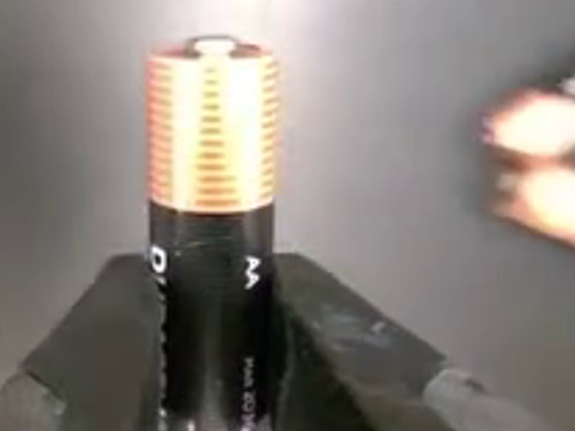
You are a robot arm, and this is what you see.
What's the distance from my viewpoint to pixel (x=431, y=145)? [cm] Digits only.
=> 20.2
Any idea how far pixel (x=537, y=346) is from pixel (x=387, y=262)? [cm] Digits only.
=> 4.3
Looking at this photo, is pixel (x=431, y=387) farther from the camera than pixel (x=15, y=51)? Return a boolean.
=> false
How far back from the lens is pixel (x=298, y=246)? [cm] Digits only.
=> 19.6
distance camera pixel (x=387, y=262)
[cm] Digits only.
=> 20.5
